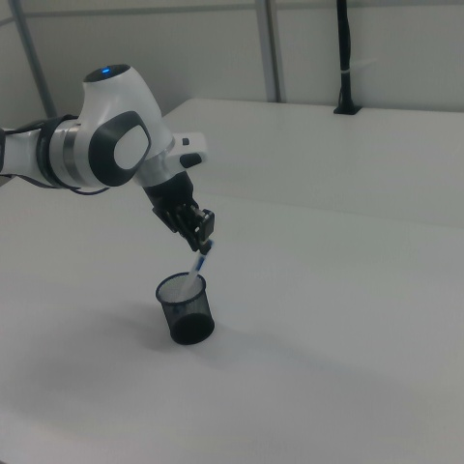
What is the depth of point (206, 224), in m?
0.960
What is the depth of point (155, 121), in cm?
86.1
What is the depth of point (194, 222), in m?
1.001
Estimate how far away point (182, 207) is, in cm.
96.0
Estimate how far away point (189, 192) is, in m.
0.953
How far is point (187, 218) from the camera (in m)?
0.979
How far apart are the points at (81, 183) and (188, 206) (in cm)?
19.5
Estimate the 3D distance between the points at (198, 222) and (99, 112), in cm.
25.3
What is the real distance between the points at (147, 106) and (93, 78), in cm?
8.2
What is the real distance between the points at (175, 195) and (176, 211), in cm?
5.4
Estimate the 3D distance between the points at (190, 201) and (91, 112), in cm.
22.8
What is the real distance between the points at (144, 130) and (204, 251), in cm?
27.8
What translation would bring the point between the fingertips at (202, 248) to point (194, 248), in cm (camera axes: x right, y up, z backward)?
-1.4, 0.0, 0.0
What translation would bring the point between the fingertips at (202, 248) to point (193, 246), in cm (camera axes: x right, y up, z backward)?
-1.5, 0.4, 0.2
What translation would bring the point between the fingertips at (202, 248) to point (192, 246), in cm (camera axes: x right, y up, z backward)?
-1.7, 0.5, 0.5
